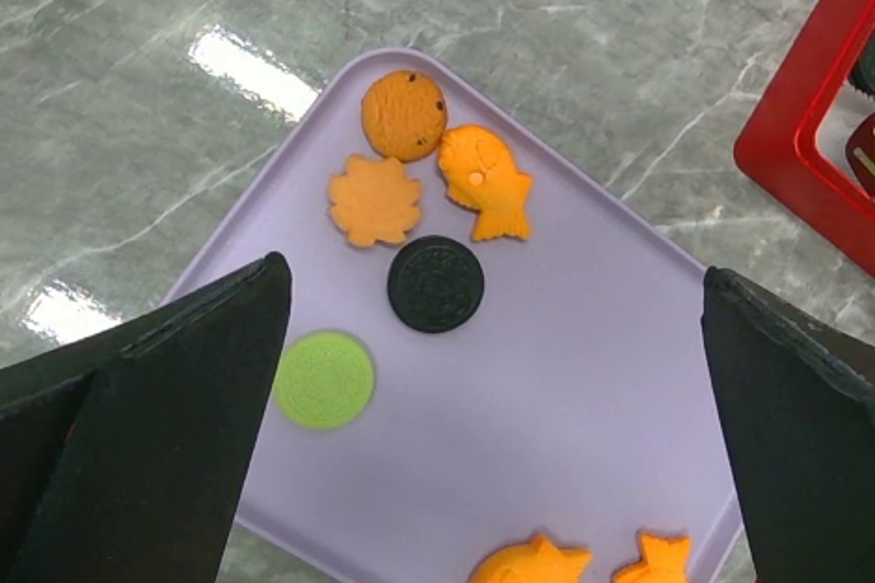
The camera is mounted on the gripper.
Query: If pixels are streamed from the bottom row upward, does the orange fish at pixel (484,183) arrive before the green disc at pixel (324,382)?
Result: no
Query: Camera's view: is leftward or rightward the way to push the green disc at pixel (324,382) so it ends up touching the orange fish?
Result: rightward
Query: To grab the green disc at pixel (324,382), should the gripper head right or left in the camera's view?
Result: left
